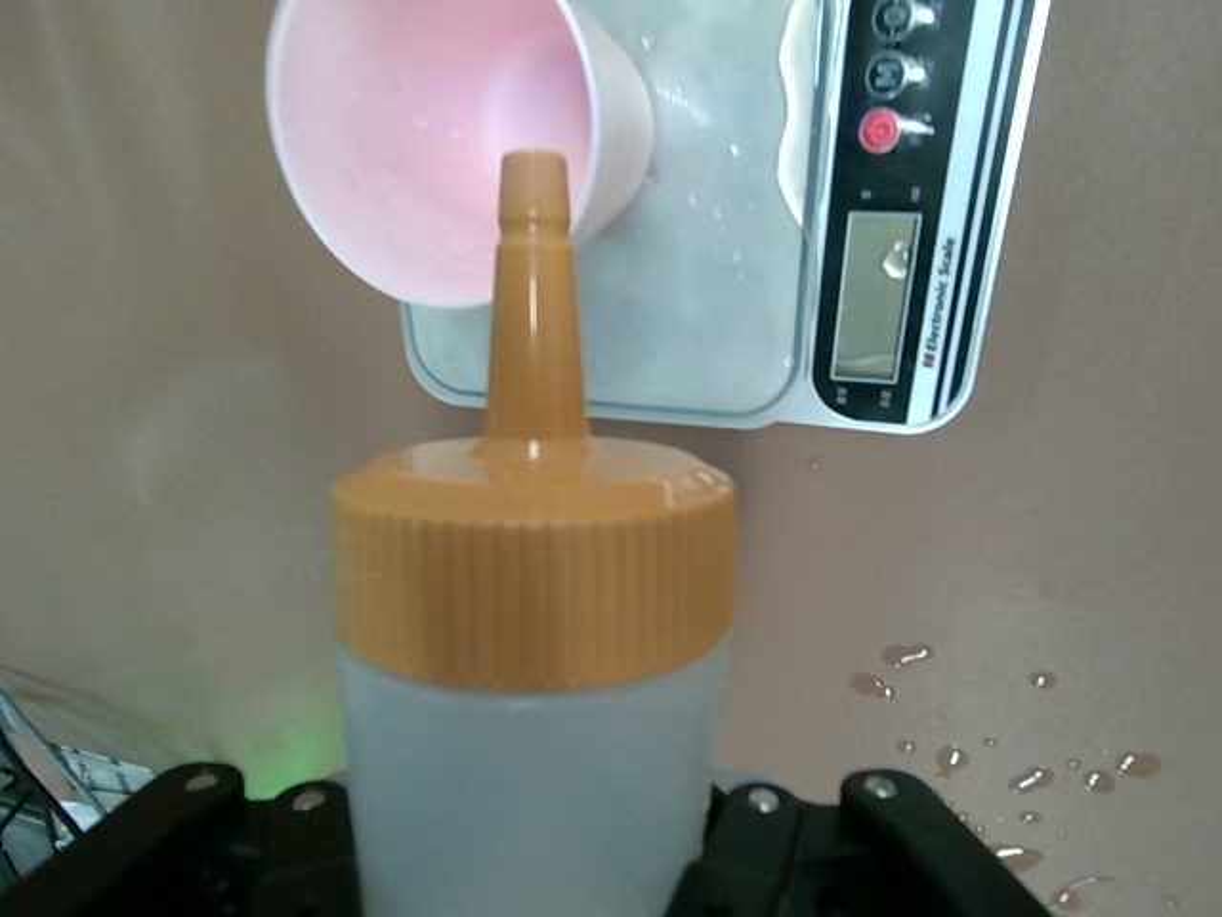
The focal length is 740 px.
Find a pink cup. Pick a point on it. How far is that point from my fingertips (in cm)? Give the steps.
Where the fingertips would meet: pixel (567, 731), depth ~ 16.4 cm
Pink cup: pixel (430, 136), depth ~ 20.2 cm
Ahead = object depth - fingertip depth = 20.2 - 16.4 = 3.8 cm
Right of the fingertips ~ -4.0 cm
Down from the fingertips ~ -14.9 cm
Straight-line distance = sqrt(ahead**2 + right**2 + down**2) = sqrt(3.8**2 + (-4.0)**2 + (-14.9)**2) = 15.9 cm
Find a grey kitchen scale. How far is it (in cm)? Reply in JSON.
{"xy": [900, 230], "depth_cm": 22.6}
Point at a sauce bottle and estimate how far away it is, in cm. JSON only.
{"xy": [535, 725], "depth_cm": 7.5}
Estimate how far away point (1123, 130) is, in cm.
21.7
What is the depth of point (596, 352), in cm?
25.4
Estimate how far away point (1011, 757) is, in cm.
31.9
